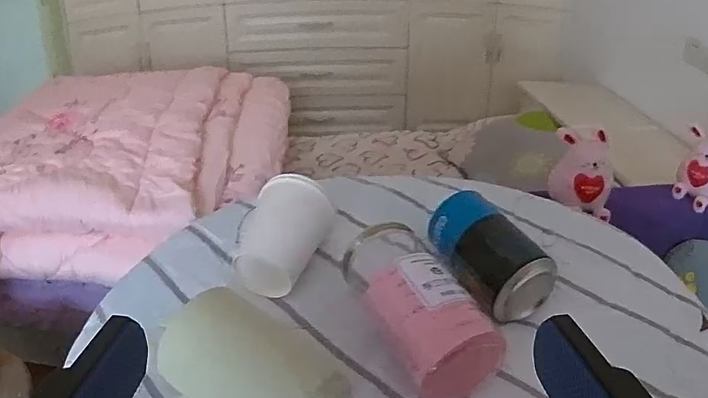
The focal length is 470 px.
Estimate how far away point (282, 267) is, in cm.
37.7
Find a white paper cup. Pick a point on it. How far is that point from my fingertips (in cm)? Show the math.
Where the fingertips would meet: at (336, 306), depth ~ 13.1 cm
White paper cup: at (290, 220), depth ~ 39.9 cm
Ahead = object depth - fingertip depth = 39.9 - 13.1 = 26.8 cm
Right of the fingertips ~ -3.9 cm
Down from the fingertips ~ -0.4 cm
Total distance = sqrt(ahead**2 + right**2 + down**2) = sqrt(26.8**2 + (-3.9)**2 + (-0.4)**2) = 27.1 cm
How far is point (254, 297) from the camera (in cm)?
38.9
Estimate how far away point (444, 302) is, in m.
0.29
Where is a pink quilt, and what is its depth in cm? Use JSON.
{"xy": [70, 189], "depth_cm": 85.7}
